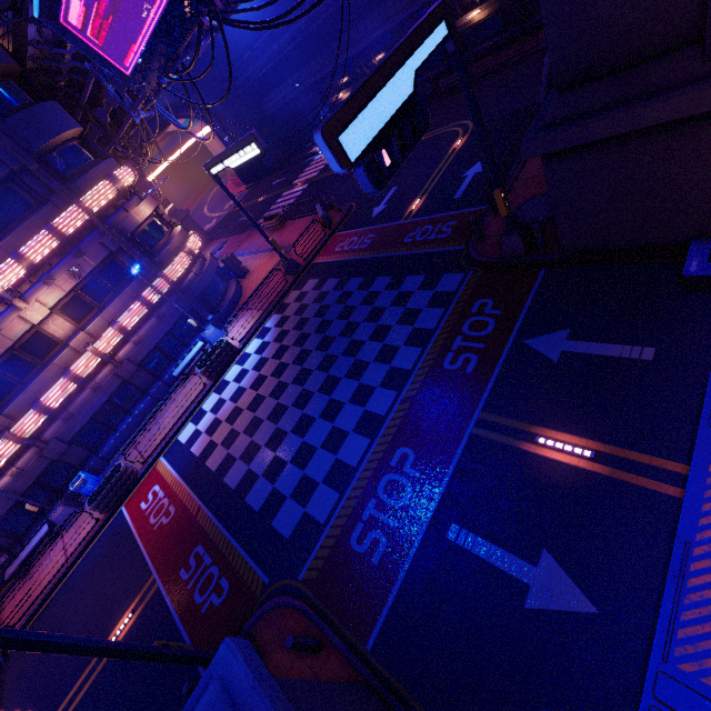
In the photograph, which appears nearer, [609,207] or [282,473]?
[609,207]

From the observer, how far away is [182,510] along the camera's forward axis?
14.0 meters

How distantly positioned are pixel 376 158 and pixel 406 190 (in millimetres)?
15248

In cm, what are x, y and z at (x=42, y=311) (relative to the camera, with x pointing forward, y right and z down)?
(1695, -1491, -209)

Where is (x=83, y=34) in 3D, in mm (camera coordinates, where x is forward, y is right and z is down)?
(14812, -11318, -13354)

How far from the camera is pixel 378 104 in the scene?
7.18m

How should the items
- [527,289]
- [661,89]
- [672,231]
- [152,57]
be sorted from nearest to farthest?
[661,89] → [672,231] → [527,289] → [152,57]

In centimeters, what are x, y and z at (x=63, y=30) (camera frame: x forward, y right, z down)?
(1494, -1225, -1365)

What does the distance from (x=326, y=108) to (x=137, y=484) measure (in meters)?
40.8

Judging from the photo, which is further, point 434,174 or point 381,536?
point 434,174

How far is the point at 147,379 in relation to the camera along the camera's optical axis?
2089 centimetres

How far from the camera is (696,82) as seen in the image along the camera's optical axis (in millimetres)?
6703

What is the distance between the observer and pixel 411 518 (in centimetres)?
889

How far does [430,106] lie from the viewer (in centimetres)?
2856

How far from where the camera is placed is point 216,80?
40.9 meters

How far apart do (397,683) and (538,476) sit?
16.7ft

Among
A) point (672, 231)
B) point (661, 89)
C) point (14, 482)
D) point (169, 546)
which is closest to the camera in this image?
point (661, 89)

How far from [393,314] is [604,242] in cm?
717

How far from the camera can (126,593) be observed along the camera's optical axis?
12820mm

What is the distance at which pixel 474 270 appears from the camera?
526 inches

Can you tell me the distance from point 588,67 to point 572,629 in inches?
440

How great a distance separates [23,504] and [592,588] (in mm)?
24174

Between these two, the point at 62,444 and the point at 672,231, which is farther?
the point at 62,444
